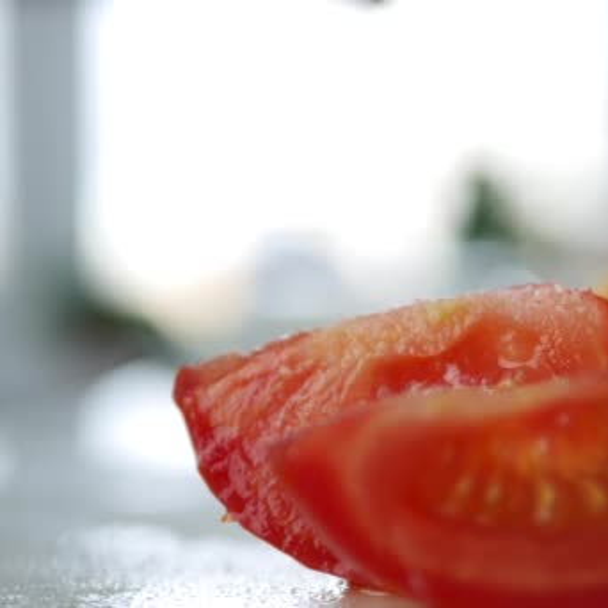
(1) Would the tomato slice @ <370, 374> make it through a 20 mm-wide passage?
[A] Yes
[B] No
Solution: [B]
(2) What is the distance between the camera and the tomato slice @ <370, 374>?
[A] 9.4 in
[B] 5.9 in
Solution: [A]
